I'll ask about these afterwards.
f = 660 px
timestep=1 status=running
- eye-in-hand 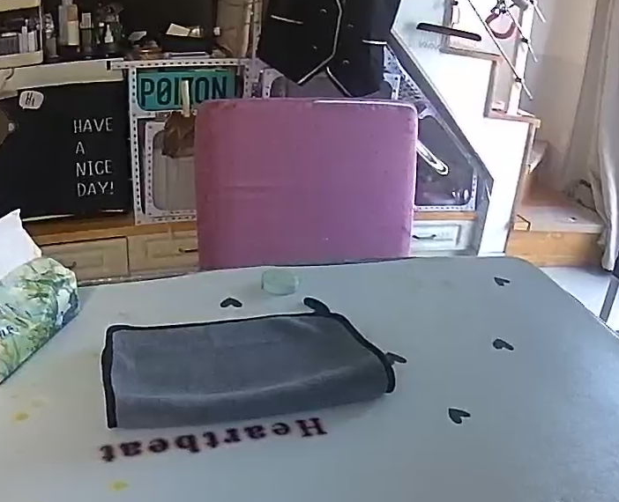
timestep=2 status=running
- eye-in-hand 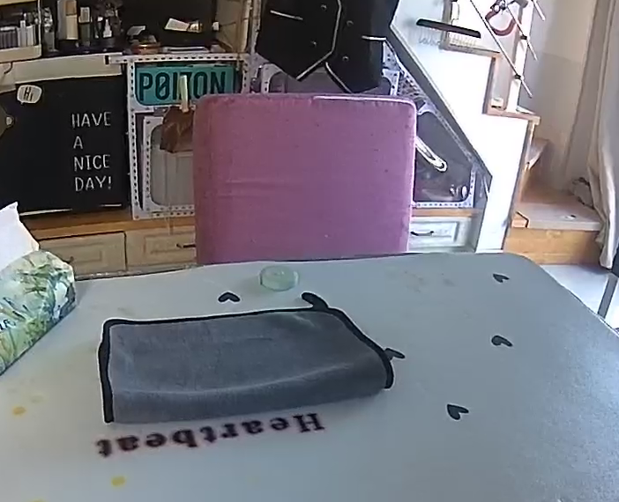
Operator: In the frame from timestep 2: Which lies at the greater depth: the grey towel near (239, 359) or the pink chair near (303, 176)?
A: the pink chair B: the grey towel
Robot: A
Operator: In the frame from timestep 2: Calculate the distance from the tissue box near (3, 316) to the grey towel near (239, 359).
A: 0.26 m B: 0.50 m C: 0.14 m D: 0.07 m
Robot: A
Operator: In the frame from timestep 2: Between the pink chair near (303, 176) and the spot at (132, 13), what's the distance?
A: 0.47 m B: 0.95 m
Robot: B
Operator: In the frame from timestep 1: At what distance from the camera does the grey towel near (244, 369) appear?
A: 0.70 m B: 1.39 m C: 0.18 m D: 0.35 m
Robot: A
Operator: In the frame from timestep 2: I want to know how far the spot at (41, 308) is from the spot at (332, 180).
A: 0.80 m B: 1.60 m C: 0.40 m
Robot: B
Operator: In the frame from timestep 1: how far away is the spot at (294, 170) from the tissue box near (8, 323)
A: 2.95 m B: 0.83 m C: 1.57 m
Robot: C
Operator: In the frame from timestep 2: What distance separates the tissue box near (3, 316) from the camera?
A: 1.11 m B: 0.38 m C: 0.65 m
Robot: C
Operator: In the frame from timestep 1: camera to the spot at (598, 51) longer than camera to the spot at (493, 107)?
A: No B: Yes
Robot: B
